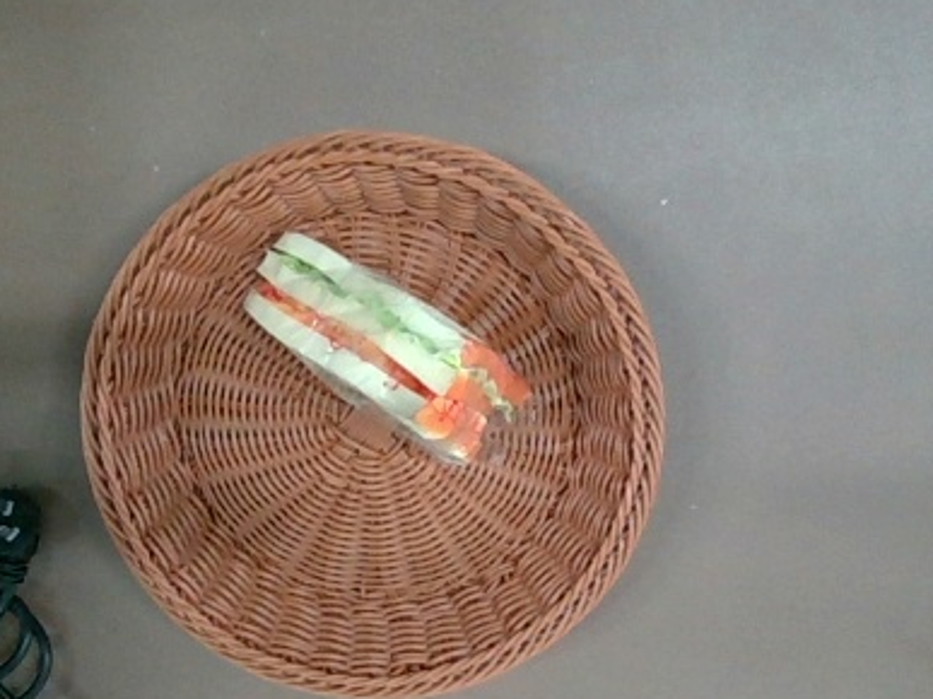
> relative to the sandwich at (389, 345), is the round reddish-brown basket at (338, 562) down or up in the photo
down
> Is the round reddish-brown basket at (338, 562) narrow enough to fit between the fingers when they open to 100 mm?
no
